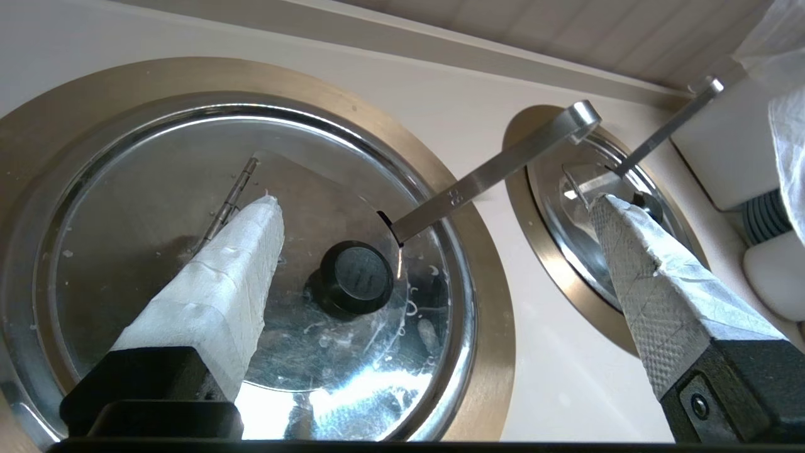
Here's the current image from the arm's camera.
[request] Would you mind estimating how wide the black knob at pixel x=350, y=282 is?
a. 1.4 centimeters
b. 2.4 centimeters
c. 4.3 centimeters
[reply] c. 4.3 centimeters
